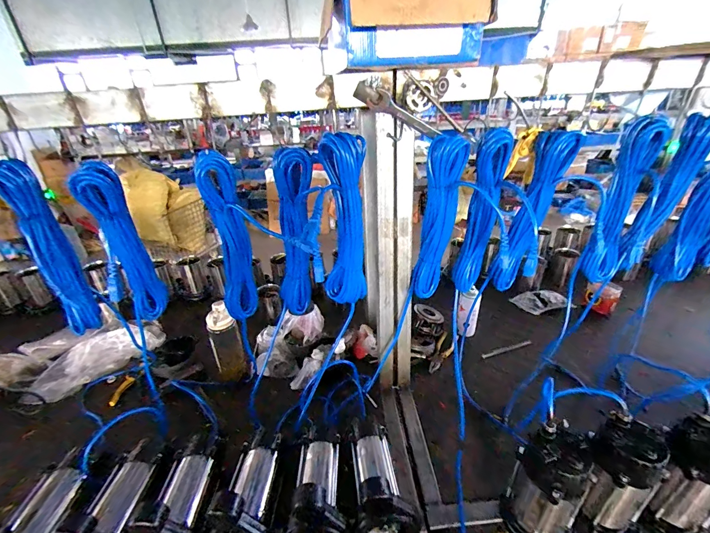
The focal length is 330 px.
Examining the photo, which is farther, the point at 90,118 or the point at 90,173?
the point at 90,118

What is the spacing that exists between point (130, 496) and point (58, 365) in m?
0.603

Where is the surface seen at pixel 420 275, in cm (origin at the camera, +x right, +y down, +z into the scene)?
(14.1, 1.9, 70.7)

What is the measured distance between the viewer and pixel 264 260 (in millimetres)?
1402

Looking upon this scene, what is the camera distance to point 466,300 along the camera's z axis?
108.8cm

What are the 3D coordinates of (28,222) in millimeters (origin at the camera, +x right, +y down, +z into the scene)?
(-580, -79, 584)

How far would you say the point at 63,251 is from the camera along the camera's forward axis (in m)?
0.655

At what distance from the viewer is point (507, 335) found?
3.456ft

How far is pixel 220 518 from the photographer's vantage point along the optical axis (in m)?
0.532

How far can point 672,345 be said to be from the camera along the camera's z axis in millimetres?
995

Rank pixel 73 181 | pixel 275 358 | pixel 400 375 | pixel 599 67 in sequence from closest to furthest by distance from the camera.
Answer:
pixel 73 181, pixel 599 67, pixel 400 375, pixel 275 358

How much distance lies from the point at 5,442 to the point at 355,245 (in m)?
1.017

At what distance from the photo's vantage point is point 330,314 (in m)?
1.362

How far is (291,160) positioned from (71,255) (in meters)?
0.513

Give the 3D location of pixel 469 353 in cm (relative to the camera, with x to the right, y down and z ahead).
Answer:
(36.1, 27.5, 103.7)

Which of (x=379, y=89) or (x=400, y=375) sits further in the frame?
(x=400, y=375)

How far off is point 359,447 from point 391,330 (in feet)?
0.885

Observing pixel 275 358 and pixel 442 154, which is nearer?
pixel 442 154

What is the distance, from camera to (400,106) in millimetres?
603

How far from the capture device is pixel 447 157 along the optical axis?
1.889ft

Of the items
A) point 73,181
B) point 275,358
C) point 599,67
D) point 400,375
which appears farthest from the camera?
point 275,358

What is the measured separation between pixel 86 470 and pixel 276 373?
471 mm

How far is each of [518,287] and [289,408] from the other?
938 mm
